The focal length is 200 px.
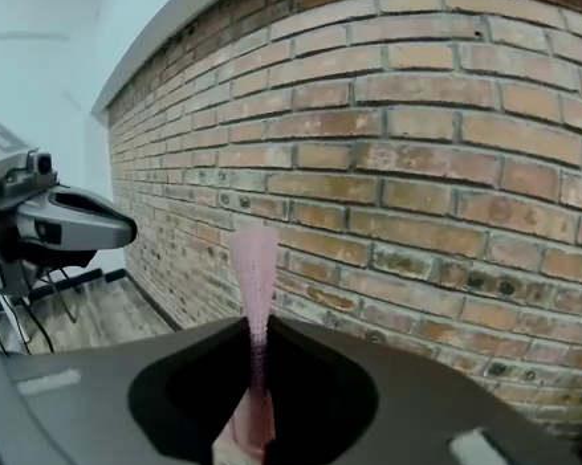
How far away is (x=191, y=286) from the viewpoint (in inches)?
30.45

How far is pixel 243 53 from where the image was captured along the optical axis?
1.254 feet

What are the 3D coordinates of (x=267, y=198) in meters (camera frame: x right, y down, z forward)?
(-0.055, -0.082, 0.462)

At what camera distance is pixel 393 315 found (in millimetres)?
375

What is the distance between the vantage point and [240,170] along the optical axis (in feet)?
1.58

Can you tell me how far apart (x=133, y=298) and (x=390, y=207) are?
171.0cm

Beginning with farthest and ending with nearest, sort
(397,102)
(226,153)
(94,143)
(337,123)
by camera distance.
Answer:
(94,143) > (226,153) > (337,123) > (397,102)

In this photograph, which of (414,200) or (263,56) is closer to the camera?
(414,200)

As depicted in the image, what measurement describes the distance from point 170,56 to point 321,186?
2.581 feet

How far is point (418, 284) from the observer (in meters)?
0.34

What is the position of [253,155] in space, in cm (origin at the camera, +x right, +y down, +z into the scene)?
(-8.6, -18.3, 44.7)

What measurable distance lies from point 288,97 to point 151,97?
2.381 ft

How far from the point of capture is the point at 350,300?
1.363 feet

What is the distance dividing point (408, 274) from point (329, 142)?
285mm

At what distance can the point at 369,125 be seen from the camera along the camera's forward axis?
31.3cm

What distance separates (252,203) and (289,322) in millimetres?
418

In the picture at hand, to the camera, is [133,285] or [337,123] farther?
[133,285]

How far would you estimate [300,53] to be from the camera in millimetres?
325

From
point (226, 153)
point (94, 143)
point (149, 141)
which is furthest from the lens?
point (94, 143)

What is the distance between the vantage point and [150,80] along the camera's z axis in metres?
0.62

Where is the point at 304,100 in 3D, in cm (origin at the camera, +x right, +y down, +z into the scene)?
(3.3, -26.3, 35.3)

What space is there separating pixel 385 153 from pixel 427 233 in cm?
15.3

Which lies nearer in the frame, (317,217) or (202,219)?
(317,217)
